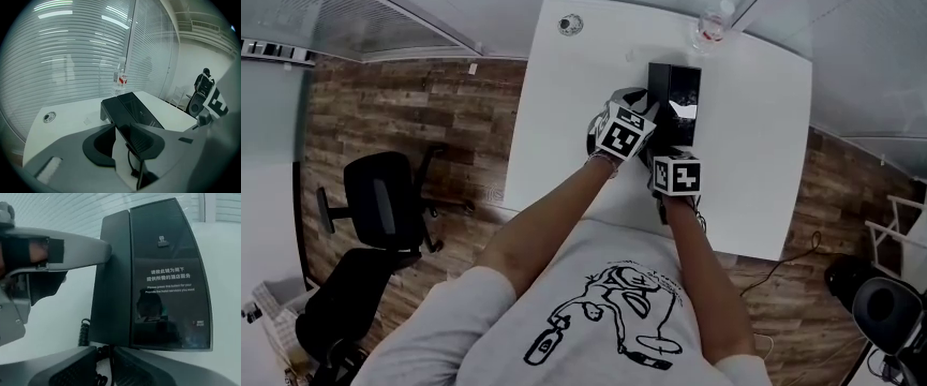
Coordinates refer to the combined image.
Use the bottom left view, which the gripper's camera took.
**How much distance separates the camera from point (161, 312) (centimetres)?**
9 cm.

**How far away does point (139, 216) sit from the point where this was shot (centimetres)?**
14 cm.

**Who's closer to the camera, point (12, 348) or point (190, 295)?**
Point (190, 295).

